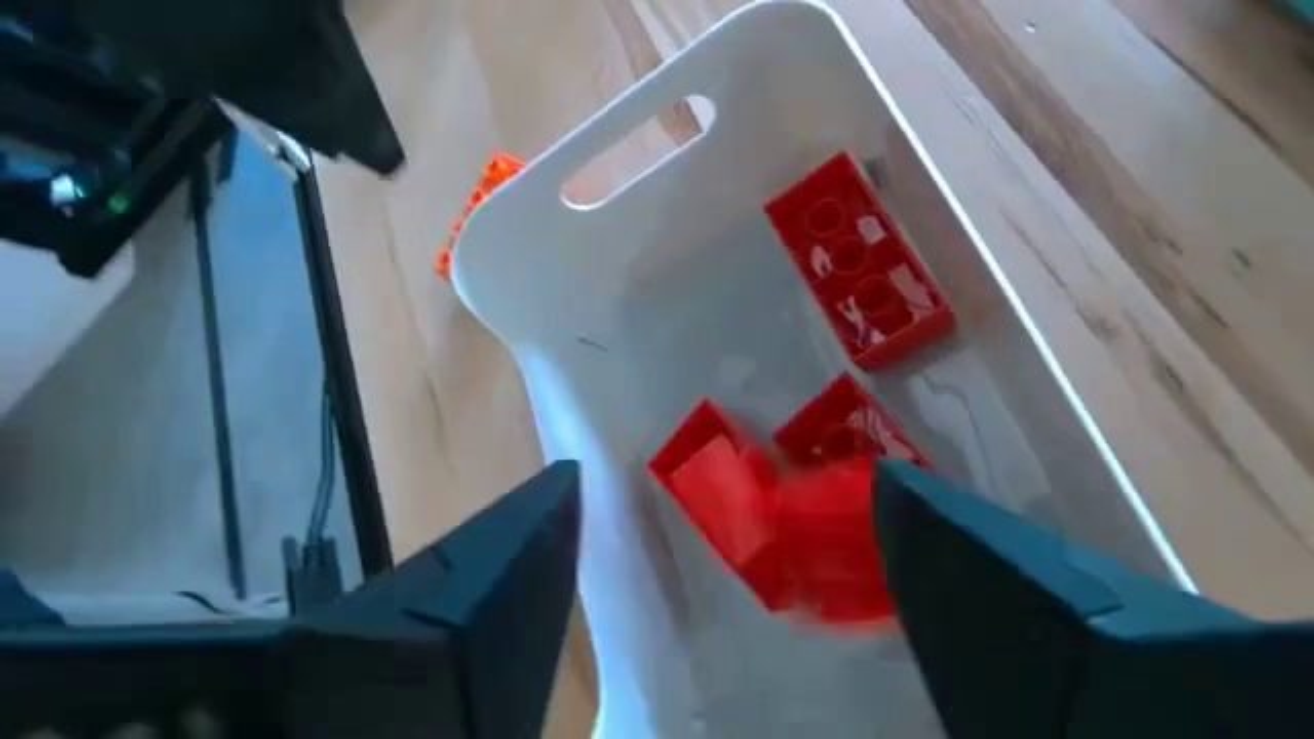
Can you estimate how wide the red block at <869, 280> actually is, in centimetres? 3.2
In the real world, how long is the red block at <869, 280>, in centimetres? 6.7
